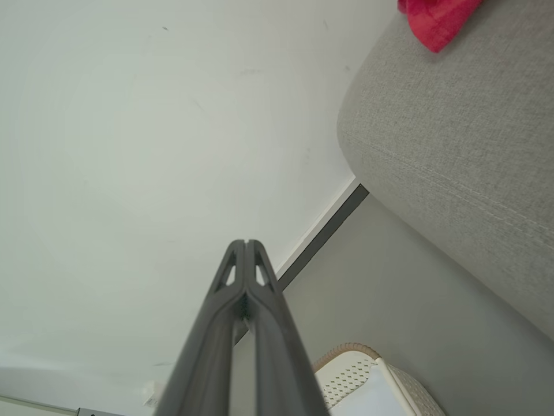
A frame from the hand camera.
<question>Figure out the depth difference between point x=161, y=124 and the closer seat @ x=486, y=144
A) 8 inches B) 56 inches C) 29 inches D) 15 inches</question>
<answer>D)</answer>
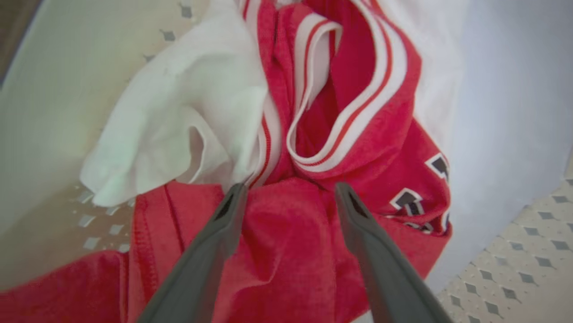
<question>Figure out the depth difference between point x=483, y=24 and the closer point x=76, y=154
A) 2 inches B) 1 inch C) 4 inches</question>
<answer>B)</answer>
